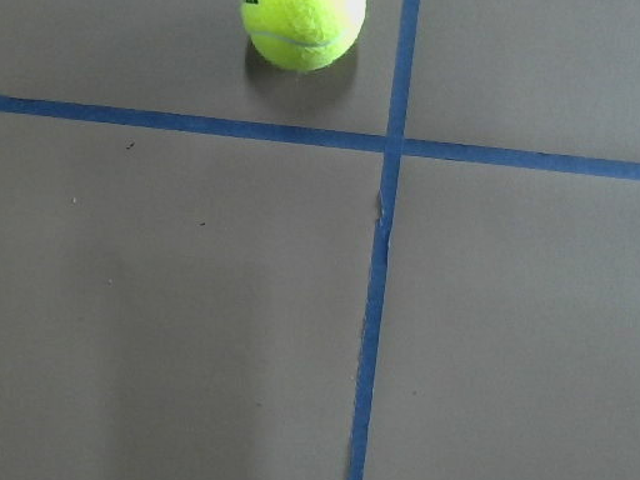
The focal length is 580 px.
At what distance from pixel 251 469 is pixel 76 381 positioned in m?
0.121

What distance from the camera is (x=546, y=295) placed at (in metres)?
0.352

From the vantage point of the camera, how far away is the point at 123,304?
1.156 ft

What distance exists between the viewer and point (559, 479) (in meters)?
0.355

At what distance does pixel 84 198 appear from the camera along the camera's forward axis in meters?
0.351

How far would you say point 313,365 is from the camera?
353 millimetres

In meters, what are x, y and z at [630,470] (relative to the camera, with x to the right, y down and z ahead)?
(0.186, 0.139, 0.355)

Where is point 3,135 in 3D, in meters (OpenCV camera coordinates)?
(-0.197, -0.065, 0.350)

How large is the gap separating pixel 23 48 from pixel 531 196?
324 mm

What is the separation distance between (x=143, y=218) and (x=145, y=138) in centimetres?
4.9

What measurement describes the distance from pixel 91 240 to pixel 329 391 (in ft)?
0.568

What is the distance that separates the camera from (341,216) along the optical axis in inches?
13.83

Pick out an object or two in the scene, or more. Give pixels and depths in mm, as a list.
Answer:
- ball (304, 3): 284 mm

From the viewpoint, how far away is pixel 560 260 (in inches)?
13.86

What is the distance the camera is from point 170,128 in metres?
0.350
